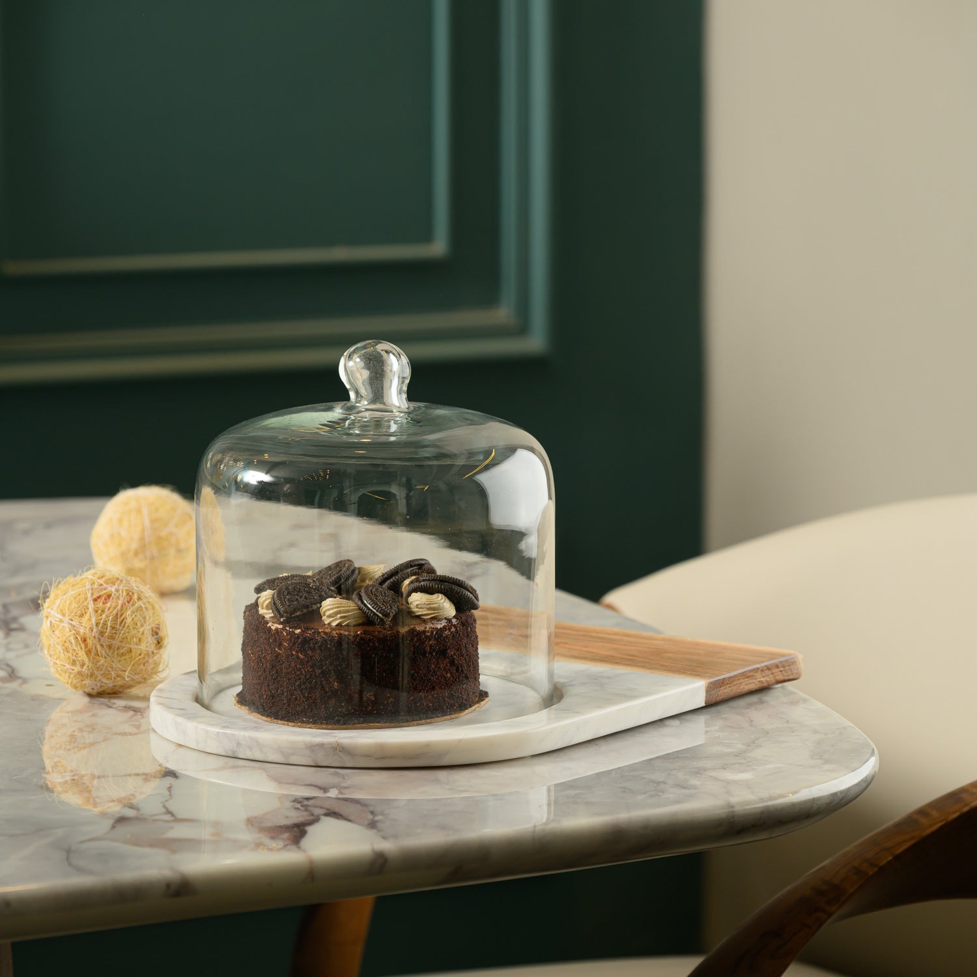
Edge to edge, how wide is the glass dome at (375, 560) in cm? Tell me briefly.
roughly 21.1 centimeters

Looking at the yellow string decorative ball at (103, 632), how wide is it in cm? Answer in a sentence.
I'd estimate 7.7 centimeters.

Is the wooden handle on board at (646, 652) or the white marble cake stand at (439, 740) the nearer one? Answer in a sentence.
Pretty sure it's the white marble cake stand.

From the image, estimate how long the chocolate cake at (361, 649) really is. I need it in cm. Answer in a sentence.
I make the chocolate cake at (361, 649) about 13.2 centimeters.

